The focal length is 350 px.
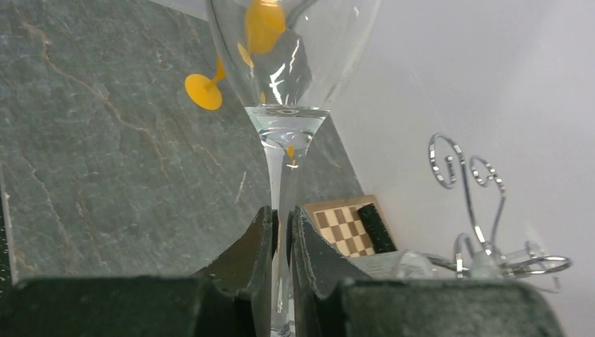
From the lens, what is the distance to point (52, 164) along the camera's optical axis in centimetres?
37.5

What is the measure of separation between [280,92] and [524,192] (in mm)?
720

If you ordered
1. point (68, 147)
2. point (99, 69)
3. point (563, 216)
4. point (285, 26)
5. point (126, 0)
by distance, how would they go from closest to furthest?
point (285, 26) < point (68, 147) < point (99, 69) < point (126, 0) < point (563, 216)

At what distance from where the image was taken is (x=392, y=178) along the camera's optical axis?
2.736 ft

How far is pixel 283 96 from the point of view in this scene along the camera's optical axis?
111 mm

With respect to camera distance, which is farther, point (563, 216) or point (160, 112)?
point (563, 216)

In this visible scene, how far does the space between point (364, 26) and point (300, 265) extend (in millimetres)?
73

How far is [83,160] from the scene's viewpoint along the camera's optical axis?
0.40 meters

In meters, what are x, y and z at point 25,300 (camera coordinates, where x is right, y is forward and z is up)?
(-0.026, 0.032, -0.013)

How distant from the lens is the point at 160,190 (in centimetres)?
46.0

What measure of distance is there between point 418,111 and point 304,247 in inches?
29.91

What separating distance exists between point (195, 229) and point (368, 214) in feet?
1.30

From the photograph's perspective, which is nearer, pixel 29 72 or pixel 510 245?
pixel 29 72

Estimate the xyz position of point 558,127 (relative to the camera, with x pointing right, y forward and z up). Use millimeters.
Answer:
(474, 637, 75)

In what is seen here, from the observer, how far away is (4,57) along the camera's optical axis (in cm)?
38.8

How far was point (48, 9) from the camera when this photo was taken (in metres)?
0.46

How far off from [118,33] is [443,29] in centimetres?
63.9

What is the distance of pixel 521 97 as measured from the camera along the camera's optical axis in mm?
670

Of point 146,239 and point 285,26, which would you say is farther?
point 146,239

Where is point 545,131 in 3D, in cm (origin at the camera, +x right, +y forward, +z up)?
(46.0, 64.9, 6.9)

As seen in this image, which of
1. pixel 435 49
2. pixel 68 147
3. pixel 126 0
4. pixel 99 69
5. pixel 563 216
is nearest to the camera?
pixel 68 147

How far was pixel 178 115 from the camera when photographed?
1.773 feet

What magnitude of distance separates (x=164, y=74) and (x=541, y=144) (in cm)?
68.9
